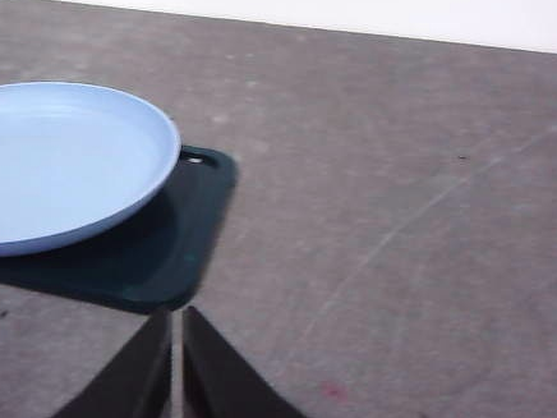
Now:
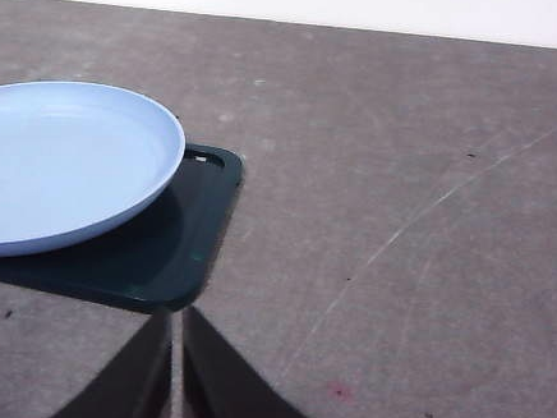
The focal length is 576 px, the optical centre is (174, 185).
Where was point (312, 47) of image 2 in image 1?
[305, 50]
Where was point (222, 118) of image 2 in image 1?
[216, 119]
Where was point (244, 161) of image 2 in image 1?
[237, 163]
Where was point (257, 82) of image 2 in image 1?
[250, 84]
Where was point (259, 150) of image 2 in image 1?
[253, 151]
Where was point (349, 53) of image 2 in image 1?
[342, 55]
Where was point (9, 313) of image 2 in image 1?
[4, 314]
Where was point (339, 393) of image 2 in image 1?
[333, 393]
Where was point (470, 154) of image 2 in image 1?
[462, 156]
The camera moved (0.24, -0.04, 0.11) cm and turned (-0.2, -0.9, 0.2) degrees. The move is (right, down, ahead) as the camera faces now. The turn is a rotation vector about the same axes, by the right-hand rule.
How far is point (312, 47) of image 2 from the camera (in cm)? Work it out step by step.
In image 1: (305, 50)
Lens distortion: small
With the camera's turn undone = (305, 50) rotated by (0.2, 0.9, -0.2) degrees = (314, 47)
Shift in x = 314 - 312 = 2 px, too small to triangulate
Depth: about 63.2 cm
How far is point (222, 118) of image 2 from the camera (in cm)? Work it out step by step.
In image 1: (216, 119)
Lens distortion: small
With the camera's turn undone = (216, 119) rotated by (0.2, 0.9, -0.2) degrees = (225, 117)
Shift in x = 225 - 222 = 3 px, too small to triangulate
Depth: about 48.2 cm
